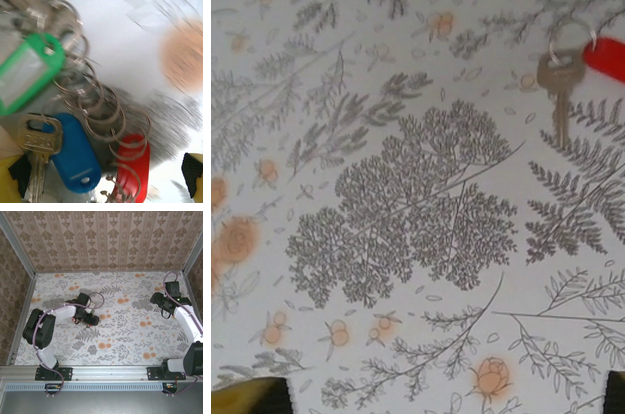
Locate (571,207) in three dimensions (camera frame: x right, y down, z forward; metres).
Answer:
(0.080, 0.000, 0.240)

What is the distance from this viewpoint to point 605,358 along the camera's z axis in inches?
8.81

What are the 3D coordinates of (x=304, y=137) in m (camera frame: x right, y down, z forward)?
(-0.073, -0.045, 0.306)

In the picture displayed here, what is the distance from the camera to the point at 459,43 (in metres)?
0.28

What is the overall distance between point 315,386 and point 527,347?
130 mm

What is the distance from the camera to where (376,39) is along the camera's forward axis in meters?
0.30

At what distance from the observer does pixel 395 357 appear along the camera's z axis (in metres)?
0.26

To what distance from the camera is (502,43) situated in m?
0.27

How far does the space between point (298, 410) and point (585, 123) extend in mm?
235

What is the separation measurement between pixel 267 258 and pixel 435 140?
13.2cm

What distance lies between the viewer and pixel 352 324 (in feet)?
0.90

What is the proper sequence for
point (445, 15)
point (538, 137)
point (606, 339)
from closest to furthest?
point (606, 339), point (538, 137), point (445, 15)

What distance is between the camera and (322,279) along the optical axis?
0.29 m

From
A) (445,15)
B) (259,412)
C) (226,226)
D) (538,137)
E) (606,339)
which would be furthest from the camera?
(226,226)

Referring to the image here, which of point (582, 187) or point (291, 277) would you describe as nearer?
point (582, 187)

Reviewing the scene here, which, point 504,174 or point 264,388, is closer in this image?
point 264,388

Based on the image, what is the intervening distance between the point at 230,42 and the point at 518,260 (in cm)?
25.5

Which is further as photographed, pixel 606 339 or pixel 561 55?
pixel 561 55

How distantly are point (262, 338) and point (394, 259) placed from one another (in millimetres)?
103

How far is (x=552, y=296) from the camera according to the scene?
23.7 centimetres

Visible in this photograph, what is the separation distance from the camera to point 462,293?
0.25m

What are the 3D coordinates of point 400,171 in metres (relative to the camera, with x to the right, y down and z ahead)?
(-0.010, -0.021, 0.278)

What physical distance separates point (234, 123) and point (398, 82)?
12.4cm
